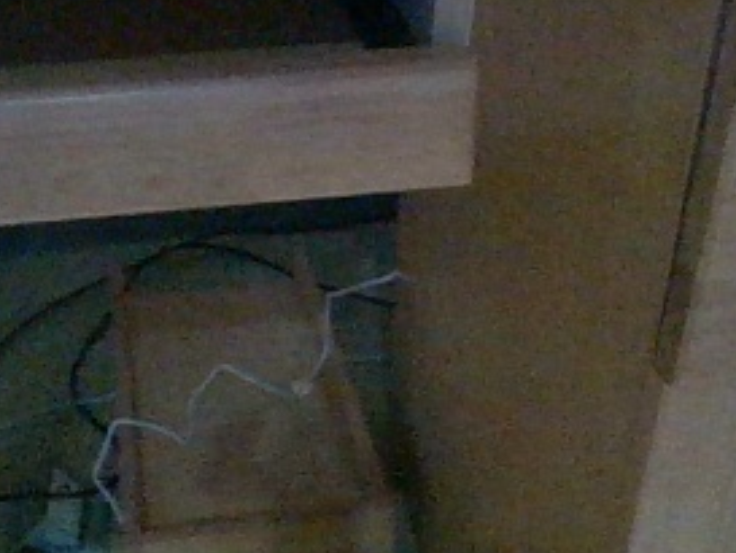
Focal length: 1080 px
Of the surface at (90, 66) and the low wooden box at (246, 435), which sits deeper in the scene? -> low wooden box at (246, 435)
How far is the low wooden box at (246, 435) located from the surface at (152, 128) (centimetres)? Number only. -> 76.3
Estimate the camera's range to the surface at (346, 427). Measure in centimetres. Number only. -> 106.4
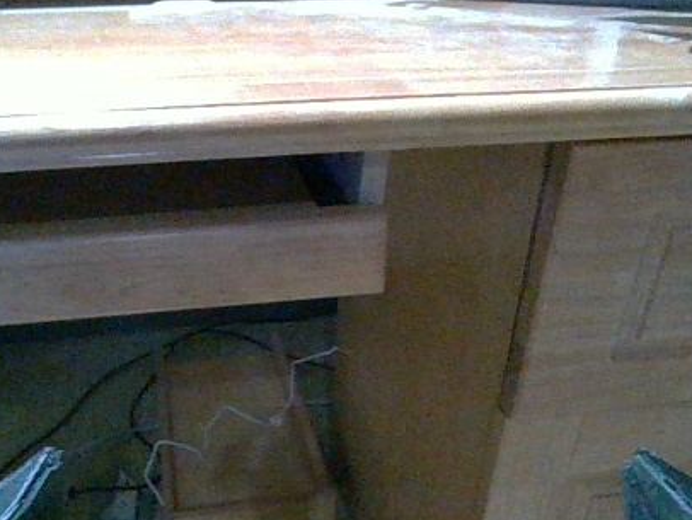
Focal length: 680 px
Of the surface at (469, 435) and the surface at (363, 127), which sits deeper in the scene? -> surface at (469, 435)
How far is the surface at (386, 152) located from the cabinet door at (657, 418) (centimetres)? Number only. -> 28.9
Estimate the camera's range to the surface at (515, 483). Measure in centimetres. Number only. -> 49.8
